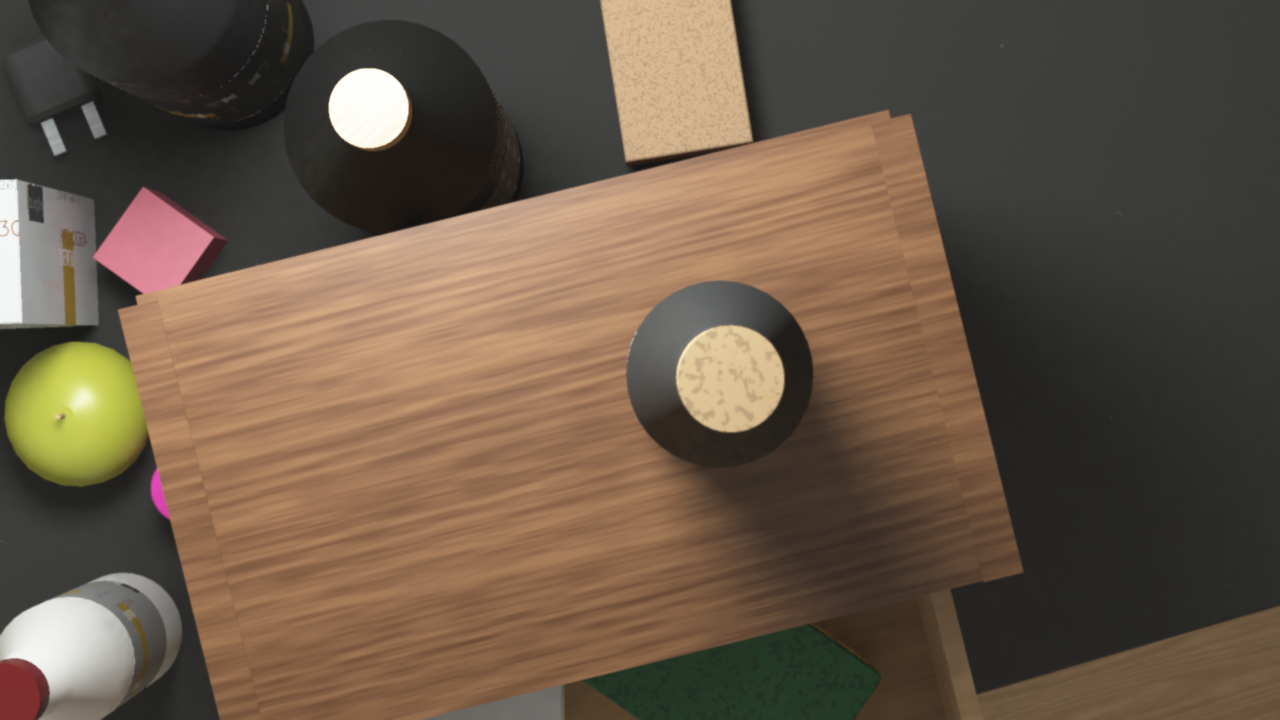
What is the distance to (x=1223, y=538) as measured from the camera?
122.8 centimetres

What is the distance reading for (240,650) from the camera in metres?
0.91

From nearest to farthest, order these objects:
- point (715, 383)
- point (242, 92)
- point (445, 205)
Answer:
point (715, 383), point (445, 205), point (242, 92)

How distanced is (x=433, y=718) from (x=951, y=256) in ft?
1.31

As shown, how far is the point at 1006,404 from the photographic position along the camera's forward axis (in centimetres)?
122.8

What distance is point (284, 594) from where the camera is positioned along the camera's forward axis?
0.91 meters

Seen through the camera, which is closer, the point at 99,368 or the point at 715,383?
the point at 715,383

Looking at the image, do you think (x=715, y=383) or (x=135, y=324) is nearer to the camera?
(x=715, y=383)

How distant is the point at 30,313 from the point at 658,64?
0.33m

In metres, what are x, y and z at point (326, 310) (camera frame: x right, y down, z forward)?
(-0.118, -0.019, 0.909)

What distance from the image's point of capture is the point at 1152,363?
48.32 inches

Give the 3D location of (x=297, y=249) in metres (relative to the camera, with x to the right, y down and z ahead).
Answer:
(-0.174, -0.056, 1.227)

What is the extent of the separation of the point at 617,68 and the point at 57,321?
0.30 metres

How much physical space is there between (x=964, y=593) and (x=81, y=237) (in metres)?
0.48

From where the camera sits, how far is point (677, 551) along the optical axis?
0.91m

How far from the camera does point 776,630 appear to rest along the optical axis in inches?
35.83

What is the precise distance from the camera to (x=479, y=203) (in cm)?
104.9
